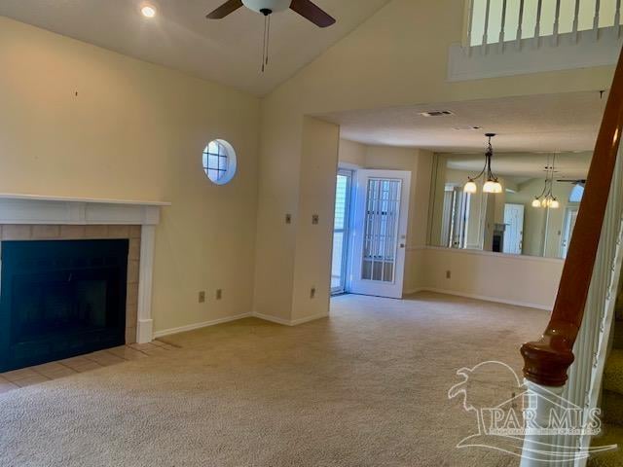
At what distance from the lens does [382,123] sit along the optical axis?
541 cm

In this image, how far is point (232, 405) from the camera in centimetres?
314

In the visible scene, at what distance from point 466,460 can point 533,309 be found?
16.5ft

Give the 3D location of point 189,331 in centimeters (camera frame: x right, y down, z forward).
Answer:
(-132, 105, 490)

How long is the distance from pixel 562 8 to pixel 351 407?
4.81 meters

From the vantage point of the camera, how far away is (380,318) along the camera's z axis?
5887 millimetres

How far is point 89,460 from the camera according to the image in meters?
2.40

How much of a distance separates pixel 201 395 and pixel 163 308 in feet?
5.35

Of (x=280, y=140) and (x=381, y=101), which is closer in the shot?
(x=381, y=101)

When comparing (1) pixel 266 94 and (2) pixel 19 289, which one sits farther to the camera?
(1) pixel 266 94

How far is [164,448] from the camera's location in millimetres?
2564

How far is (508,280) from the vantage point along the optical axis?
741 cm

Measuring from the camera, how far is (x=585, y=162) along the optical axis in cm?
673

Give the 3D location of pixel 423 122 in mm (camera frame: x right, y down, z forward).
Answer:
(1278, -1267, 5176)

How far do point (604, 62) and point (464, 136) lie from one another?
102 inches

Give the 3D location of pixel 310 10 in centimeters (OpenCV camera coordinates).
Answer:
(-1, -147, 300)

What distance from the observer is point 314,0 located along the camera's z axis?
420 centimetres

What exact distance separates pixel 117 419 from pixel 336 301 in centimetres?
434

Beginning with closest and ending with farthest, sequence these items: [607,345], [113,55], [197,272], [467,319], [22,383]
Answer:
[607,345] → [22,383] → [113,55] → [197,272] → [467,319]

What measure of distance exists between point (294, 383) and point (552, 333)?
2.68m

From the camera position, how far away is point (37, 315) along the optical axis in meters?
3.73

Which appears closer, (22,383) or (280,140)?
(22,383)

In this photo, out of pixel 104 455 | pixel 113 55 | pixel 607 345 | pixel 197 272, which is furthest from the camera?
pixel 197 272
